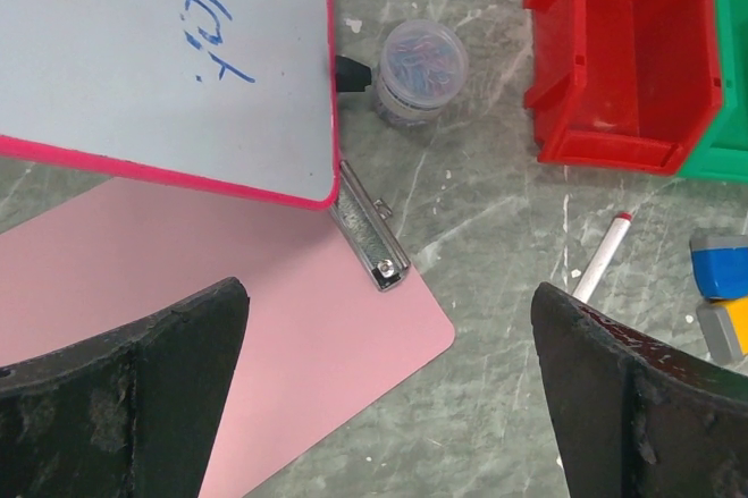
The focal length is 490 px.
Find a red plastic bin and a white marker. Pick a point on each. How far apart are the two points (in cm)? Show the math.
Red plastic bin: pixel (623, 95), depth ≈ 42.6 cm
White marker: pixel (601, 260), depth ≈ 38.7 cm
Gap across the image ≈ 14.6 cm
Depth gap = 42.6 − 38.7 = 3.9 cm
Straight-line distance = √(gap across the image² + depth gap²) = √(14.6² + 3.9²) = 15.1 cm
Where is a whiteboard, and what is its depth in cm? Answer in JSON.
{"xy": [139, 66], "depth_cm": 19.7}
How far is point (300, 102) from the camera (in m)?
0.298
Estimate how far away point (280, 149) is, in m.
0.276
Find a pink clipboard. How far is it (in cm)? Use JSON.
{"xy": [119, 253], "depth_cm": 31.3}
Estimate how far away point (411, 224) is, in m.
0.364
